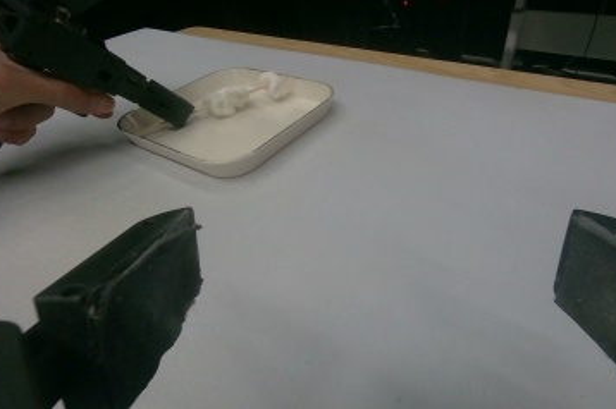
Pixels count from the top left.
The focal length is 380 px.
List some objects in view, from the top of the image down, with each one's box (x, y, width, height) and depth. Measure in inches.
- white rectangular tray: [119, 69, 213, 108], 12.1 in
- white cotton stem: [193, 72, 98, 47], 14.0 in

